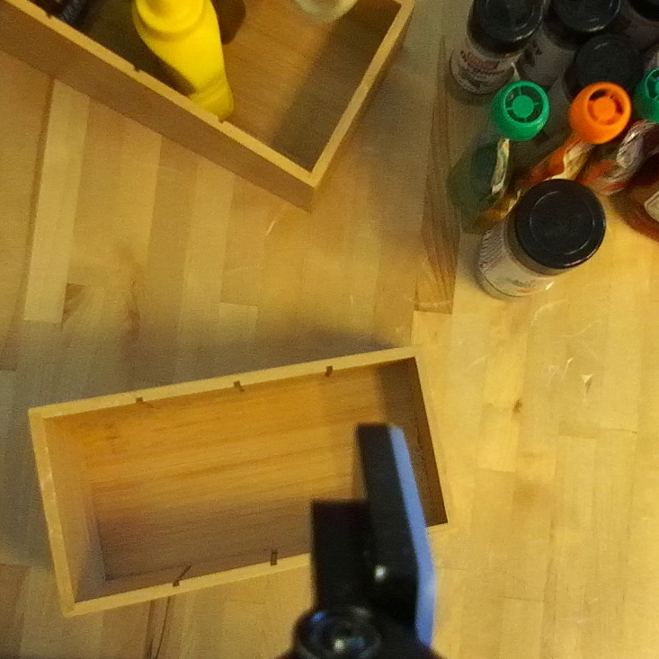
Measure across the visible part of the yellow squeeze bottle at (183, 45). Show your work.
Real size ≈ 4.2 cm
Edges: (159, 60), (219, 25)
Size in pixels = √((219 − 159)² + (60 − 25)²) = 69 px
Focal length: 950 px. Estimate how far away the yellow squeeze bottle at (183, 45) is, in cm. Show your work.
Depth = focal length × real size / size in pixels = 950 × 4.2 / 69 = 57.8 cm
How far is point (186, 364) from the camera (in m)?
0.684
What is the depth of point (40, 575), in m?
0.674
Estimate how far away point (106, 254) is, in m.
0.690
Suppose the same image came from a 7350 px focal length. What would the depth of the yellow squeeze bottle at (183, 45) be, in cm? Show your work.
Depth = focal length × real size / size in pixels = 7350 × 4.2 / 69 = 447.4 cm
